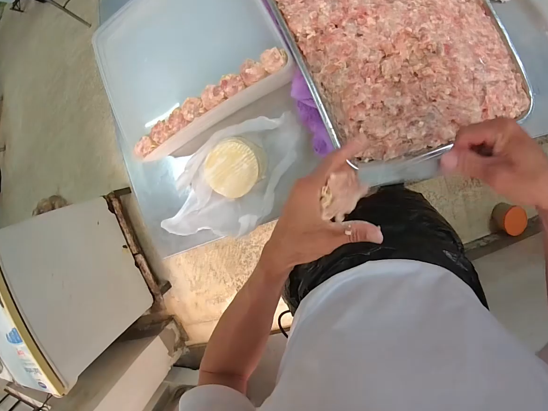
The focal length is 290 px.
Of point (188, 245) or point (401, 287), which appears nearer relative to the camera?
point (401, 287)

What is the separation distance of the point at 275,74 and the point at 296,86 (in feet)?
0.153

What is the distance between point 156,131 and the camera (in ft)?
1.407

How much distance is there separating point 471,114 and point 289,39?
0.278 m

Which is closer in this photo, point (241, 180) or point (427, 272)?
point (427, 272)

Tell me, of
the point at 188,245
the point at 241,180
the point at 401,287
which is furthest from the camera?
the point at 188,245

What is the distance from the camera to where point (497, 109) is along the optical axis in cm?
30.6

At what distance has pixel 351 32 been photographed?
341 millimetres

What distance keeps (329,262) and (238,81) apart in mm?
298

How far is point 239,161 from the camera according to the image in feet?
1.405

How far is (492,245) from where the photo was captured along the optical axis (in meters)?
1.007

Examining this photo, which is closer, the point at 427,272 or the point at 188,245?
the point at 427,272

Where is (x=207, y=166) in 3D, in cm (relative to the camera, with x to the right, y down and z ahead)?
(-10.6, -6.1, 44.2)

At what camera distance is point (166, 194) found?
21.33 inches

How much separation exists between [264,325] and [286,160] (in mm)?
244

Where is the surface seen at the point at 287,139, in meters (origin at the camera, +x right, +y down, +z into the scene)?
(0.020, -0.105, 0.450)

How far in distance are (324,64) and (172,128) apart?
0.247 meters

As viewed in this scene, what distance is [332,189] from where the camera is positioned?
10.86 inches

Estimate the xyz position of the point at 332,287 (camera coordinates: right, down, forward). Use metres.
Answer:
(0.071, 0.101, 0.341)

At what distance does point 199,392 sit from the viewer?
26.9 centimetres

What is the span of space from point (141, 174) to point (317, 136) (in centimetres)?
36.0

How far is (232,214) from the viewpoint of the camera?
50.0 cm

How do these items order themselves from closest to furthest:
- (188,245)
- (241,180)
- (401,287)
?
(401,287) < (241,180) < (188,245)
